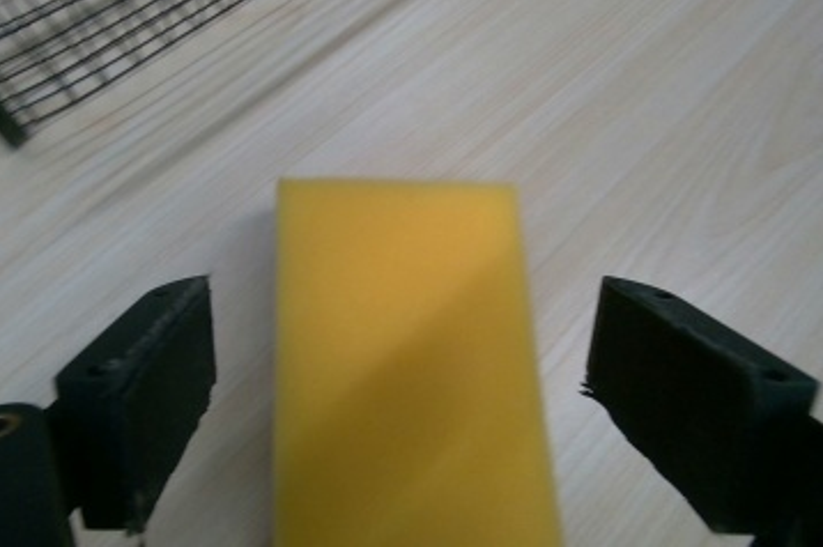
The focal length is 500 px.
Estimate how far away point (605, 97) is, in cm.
19.6
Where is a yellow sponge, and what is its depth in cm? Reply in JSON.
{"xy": [414, 465], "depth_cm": 11.7}
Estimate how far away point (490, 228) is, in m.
0.136
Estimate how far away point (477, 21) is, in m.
0.197
